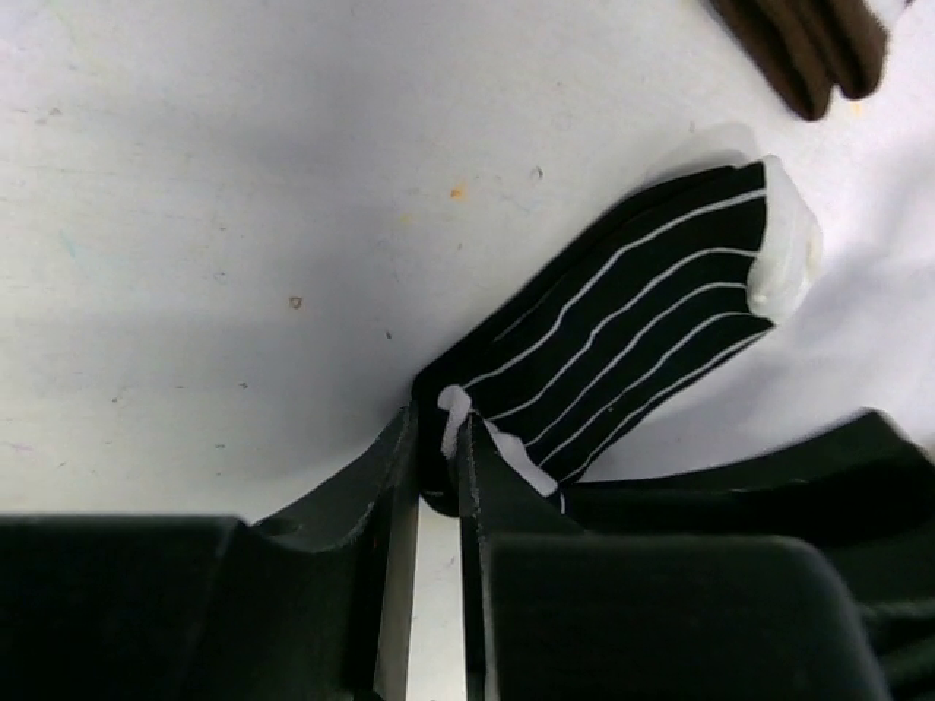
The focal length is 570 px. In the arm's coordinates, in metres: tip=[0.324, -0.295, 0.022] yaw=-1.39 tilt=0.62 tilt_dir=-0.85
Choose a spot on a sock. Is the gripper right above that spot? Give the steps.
Sock: pixel (645, 305)
Going straight down, the gripper lands at: (442, 422)
Offset right in the image: about 0.068 m
Offset up in the image: about 0.016 m
Image right, in the arm's axes = (cos(yaw), sin(yaw)) = (cos(-1.39), sin(-1.39)) = (0.180, -0.984)
Image up, in the arm's axes = (-sin(yaw), cos(yaw)) = (0.984, 0.180)
Move = offset right * image right + offset up * image up = 0.068 * (0.180, -0.984) + 0.016 * (0.984, 0.180) = (0.028, -0.064) m
Goal = tip + move = (0.324, -0.295) + (0.028, -0.064) = (0.352, -0.359) m
Distance to move = sqrt(0.028^2 + (-0.064)^2) = 0.070 m
Lined up (within 0.02 m)? 0.070 >= 0.02, so no
